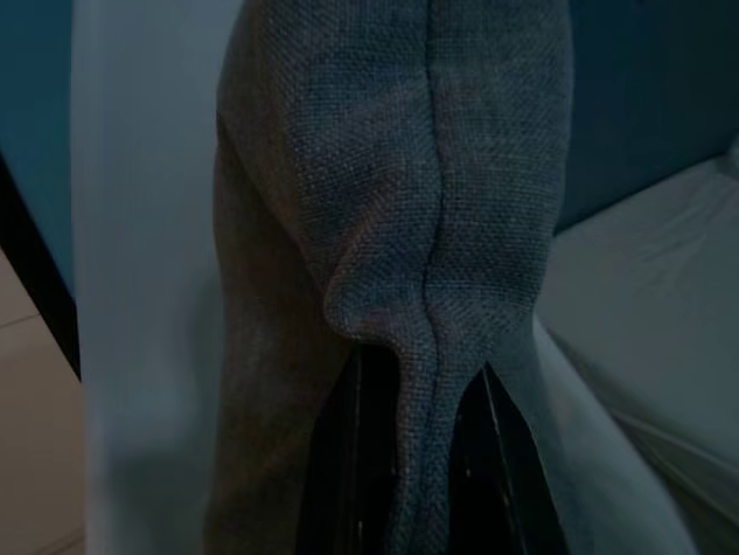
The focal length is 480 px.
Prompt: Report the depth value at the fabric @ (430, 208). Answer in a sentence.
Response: Measured from the camera, the fabric @ (430, 208) is 8.6 centimeters away.

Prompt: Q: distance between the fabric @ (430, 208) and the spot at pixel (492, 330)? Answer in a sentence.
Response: The real-world distance between the fabric @ (430, 208) and the spot at pixel (492, 330) is approximately 2.4 centimeters.

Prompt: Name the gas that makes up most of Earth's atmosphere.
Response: Nitrogen.

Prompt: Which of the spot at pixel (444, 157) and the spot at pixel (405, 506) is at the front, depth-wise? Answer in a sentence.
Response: Out of the spot at pixel (444, 157) and the spot at pixel (405, 506), closest to the camera is the spot at pixel (405, 506).

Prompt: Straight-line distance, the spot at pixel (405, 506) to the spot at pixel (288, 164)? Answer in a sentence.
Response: The vector from the spot at pixel (405, 506) to the spot at pixel (288, 164) has a length of 6.6 centimeters.

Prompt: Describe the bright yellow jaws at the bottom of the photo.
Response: The jaws are black, not yellow.

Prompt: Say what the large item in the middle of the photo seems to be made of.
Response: Coarse woven fabric.

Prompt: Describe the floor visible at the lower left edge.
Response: Beige or tan, with thin lines like tile joints.

